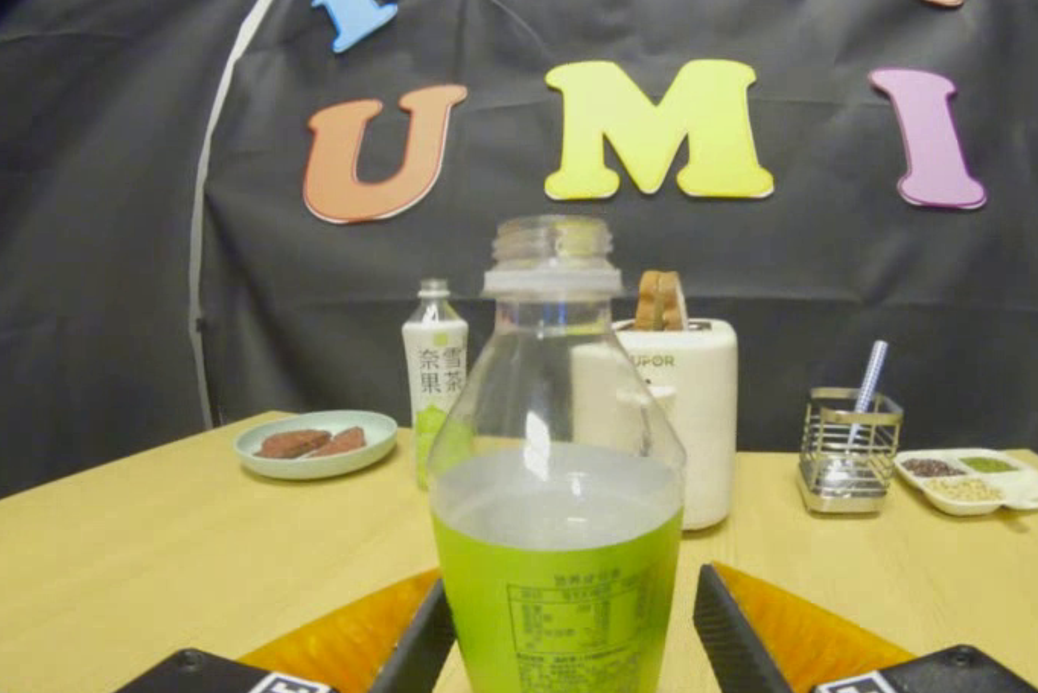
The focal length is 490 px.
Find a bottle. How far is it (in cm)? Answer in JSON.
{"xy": [557, 453], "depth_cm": 10.7}
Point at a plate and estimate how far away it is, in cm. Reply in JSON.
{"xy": [334, 419], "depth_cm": 59.3}
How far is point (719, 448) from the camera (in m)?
0.347
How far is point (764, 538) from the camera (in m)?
0.329
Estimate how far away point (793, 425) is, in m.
0.626
